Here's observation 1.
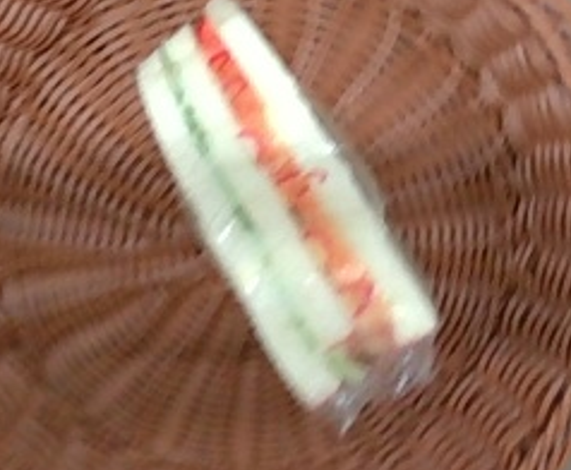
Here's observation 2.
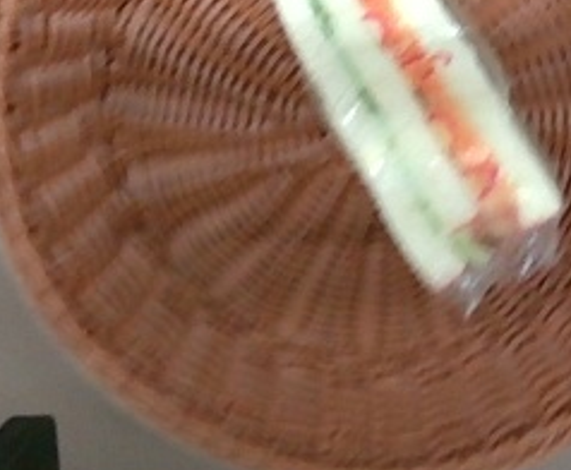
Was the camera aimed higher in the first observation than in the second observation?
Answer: yes
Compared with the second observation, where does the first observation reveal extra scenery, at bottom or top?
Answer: top
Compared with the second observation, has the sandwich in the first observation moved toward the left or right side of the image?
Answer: left
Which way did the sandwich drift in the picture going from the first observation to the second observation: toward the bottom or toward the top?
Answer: toward the top
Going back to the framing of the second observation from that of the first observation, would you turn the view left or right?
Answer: left
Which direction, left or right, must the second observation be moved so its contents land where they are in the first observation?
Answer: left
